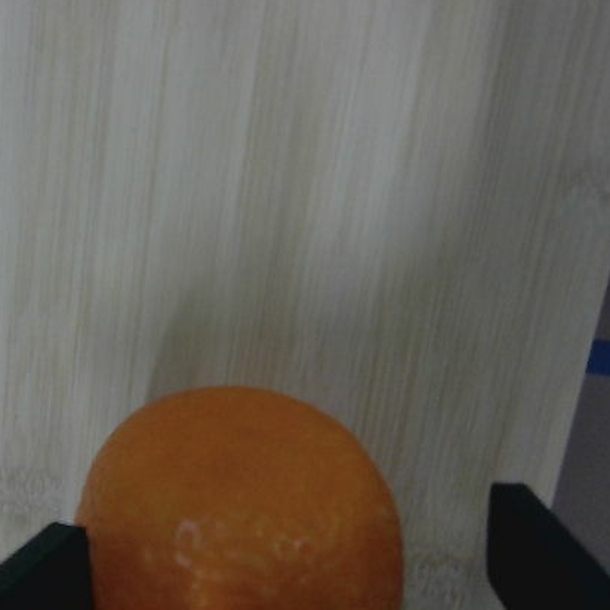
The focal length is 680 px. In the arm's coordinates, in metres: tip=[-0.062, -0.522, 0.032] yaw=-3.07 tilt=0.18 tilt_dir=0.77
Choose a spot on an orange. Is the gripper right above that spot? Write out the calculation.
Orange: at (246, 508)
Spot straight below the gripper: (277, 465)
Error right in the picture ≈ -0.002 m
Error up in the picture ≈ 0.023 m (measured parallel to the ground, though from here the point appears below the landing spot)
Picture right, in the arm's axes = (cos(yaw), sin(yaw)) = (cos(-3.07), sin(-3.07)) = (-0.997, -0.072)
Picture up, in the arm's axes = (-sin(yaw), cos(yaw)) = (0.072, -0.997)
Move = error right × picture right + error up × picture up = -0.002 × (-0.997, -0.072) + 0.023 × (0.072, -0.997) = (0.004, -0.023) m
Target = tip + move = (-0.062, -0.522) + (0.004, -0.023) = (-0.058, -0.545) m
Distance to move = √(0.004² + (-0.023)²) = 0.023 m
Lined up (within 0.02 m)? 0.023 ≥ 0.02, so no
